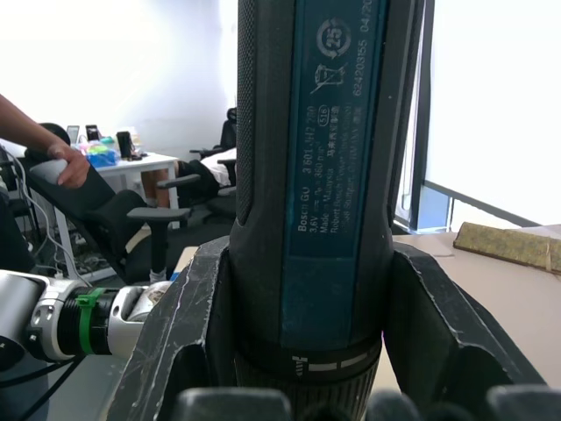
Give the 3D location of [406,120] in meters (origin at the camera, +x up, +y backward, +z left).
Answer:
(0.017, -0.065, -0.023)

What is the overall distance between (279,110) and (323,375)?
0.056 metres

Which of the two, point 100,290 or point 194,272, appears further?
point 100,290

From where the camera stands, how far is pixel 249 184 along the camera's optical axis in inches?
2.66

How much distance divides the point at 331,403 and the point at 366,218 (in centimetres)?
4.3

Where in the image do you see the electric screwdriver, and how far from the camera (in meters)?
(311, 175), 0.063 meters

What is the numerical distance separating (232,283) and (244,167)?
0.027m

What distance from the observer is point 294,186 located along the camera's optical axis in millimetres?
64

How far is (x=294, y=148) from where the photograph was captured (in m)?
0.062

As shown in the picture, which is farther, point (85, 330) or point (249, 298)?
point (85, 330)

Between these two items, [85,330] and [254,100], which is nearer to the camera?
[254,100]

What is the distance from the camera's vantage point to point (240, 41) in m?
0.064

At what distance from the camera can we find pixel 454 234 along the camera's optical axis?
0.685m

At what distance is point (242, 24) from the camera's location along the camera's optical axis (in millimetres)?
64

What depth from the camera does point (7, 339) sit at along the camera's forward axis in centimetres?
26.9

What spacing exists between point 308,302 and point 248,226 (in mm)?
19

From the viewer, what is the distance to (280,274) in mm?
69

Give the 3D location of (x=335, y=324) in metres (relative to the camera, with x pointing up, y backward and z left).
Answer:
(-0.024, -0.072, -0.011)
